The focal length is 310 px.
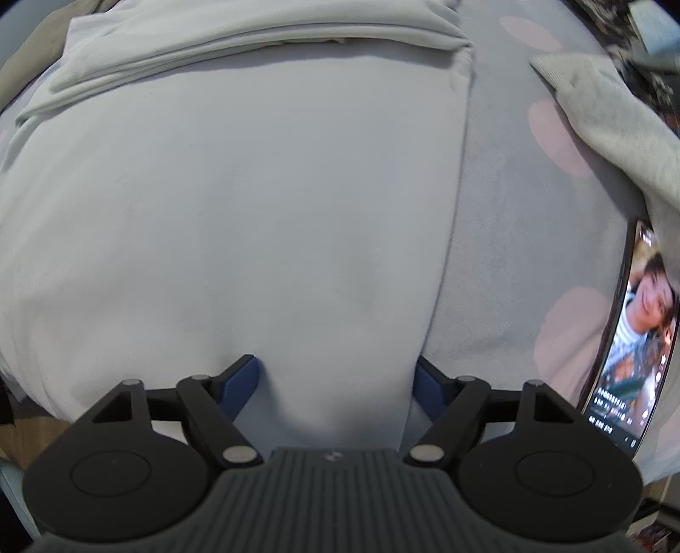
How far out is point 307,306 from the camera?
0.535 ft

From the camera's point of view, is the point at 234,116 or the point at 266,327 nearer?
the point at 266,327

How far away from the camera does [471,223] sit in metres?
0.172

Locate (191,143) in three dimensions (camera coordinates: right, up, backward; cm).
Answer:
(-10.3, 10.0, -19.4)

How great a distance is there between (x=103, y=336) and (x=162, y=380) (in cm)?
6.0

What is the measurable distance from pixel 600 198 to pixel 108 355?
36.8cm

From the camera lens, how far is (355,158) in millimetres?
181

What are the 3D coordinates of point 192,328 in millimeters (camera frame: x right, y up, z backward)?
(-83, -25, -171)

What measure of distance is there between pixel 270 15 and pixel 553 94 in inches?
9.45

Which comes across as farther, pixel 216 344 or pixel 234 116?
pixel 234 116

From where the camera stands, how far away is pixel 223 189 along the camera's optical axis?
0.603 ft

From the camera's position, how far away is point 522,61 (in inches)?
7.66

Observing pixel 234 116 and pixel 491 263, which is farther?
pixel 234 116

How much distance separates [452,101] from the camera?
0.187 meters

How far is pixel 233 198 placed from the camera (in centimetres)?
18.2

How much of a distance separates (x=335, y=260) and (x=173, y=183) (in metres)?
0.123

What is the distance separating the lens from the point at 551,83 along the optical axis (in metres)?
0.182

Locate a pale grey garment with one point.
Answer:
[616,127]
